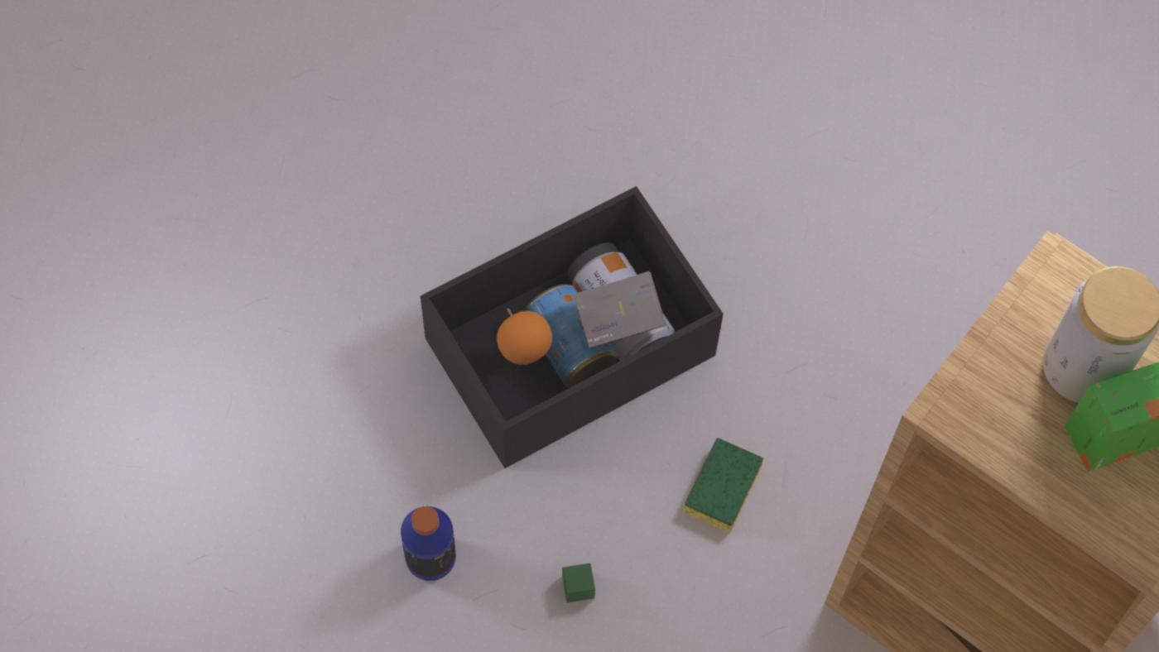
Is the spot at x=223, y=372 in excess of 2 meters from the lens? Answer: yes
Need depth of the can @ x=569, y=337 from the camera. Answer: 2.45 meters
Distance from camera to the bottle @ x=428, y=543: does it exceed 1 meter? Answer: yes
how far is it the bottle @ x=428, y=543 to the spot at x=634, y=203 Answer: 0.50 meters
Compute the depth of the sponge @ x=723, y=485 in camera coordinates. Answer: 2.42 meters
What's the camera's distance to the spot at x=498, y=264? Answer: 2.44 meters
